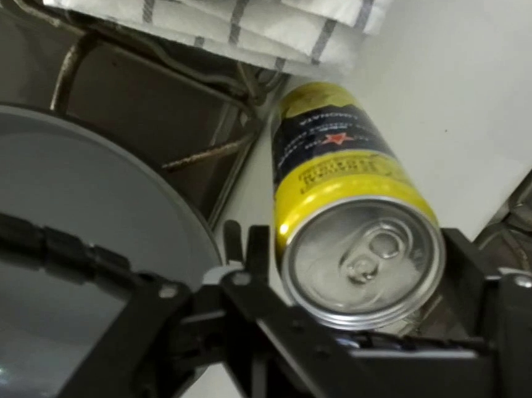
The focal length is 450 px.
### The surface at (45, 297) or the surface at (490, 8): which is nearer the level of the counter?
The surface at (490, 8).

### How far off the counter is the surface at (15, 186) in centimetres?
3.6 cm.

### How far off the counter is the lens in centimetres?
26.8 cm.

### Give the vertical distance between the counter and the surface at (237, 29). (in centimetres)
5.5 cm.

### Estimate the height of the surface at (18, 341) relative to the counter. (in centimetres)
4.6 cm.

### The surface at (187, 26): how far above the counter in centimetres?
5.6 cm.

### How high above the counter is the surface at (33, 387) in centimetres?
6.6 cm.

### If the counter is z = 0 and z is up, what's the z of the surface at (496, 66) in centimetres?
0.0 cm.

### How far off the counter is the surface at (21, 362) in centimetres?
5.6 cm.

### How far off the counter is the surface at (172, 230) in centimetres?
3.8 cm.

